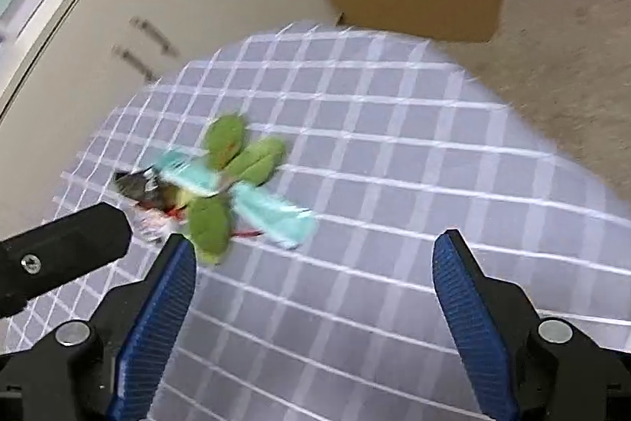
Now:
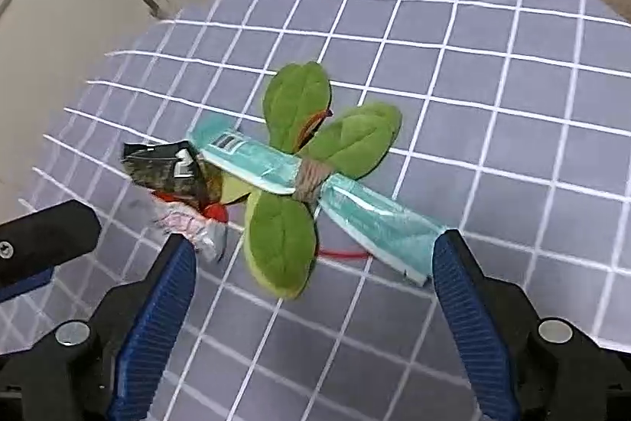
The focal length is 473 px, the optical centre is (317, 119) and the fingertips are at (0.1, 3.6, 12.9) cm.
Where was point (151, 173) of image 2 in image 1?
[133, 189]
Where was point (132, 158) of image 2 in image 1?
[121, 180]
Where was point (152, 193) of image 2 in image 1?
[136, 204]
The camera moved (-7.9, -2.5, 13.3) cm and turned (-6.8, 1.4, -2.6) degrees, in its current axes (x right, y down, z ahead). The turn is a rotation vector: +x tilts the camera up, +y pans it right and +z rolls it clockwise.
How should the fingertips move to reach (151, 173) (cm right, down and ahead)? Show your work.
In image 1: (133, 189)
Lens distortion: too large to triangulate
Estimated depth ≈ 27.0 cm
Right of the camera ≈ -9.9 cm
Down from the camera ≈ 3.2 cm
From the fingertips = (right, down, depth) - fingertips = (-9.9, 3.2, 27.0) - (0.1, 3.6, 12.9) = (-10.0, -0.4, 14.1) cm
Between the fingers? no
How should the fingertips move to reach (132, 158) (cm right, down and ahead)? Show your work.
In image 1: (121, 180)
Lens distortion: too large to triangulate
Estimated depth ≈ 28.1 cm
Right of the camera ≈ -11.6 cm
Down from the camera ≈ 2.4 cm
From the fingertips = (right, down, depth) - fingertips = (-11.6, 2.4, 28.1) - (0.1, 3.6, 12.9) = (-11.7, -1.2, 15.2) cm
Between the fingers? no
